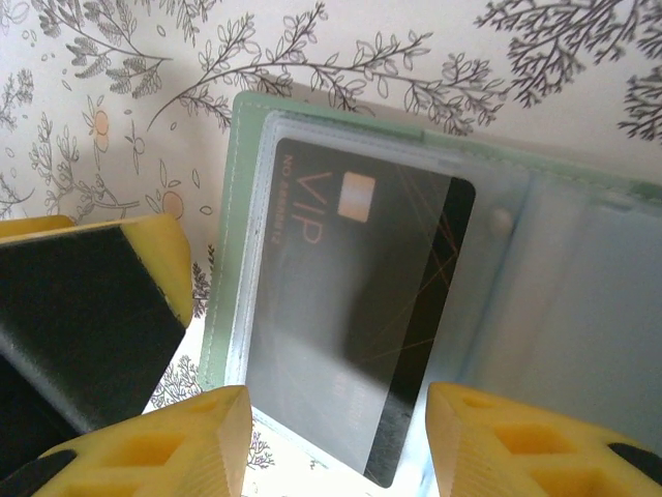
farther from lens, the card holder at (x=230, y=207) or the glossy black credit card at (x=352, y=300):
The card holder.
straight-line distance the glossy black credit card at (x=352, y=300) to the card holder at (x=230, y=207):
0.06 m.
point (x=240, y=214) distance from lens:
0.14 m.
closer to viewer point (x=371, y=436) vs point (x=603, y=369):
Point (x=603, y=369).
front-most of point (x=183, y=373), point (x=110, y=395):
Point (x=110, y=395).
